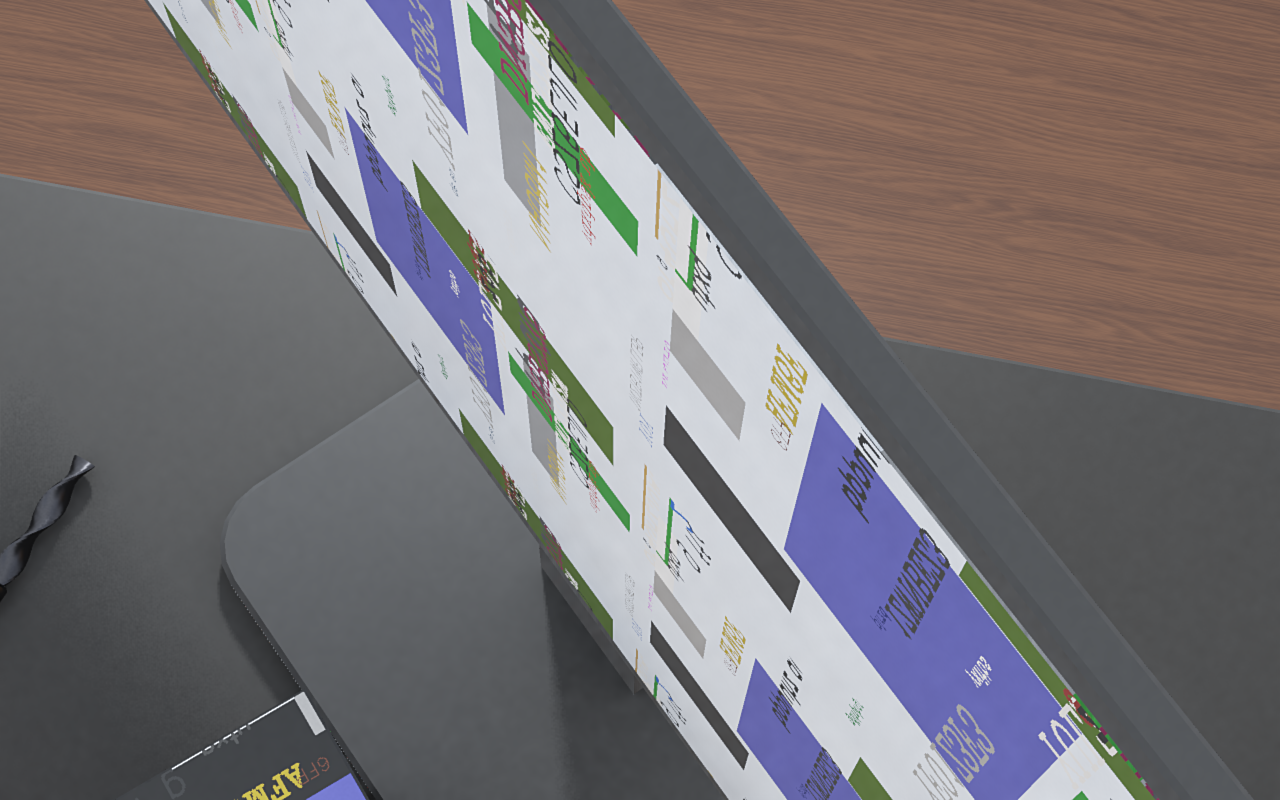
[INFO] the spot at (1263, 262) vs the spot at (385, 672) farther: spot at (1263, 262)
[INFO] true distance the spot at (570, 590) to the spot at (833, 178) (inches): 42.4
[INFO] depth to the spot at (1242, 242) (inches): 69.8
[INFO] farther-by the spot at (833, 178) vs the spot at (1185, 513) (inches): 38.9
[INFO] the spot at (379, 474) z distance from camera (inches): 31.1
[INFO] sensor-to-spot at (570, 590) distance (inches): 29.7
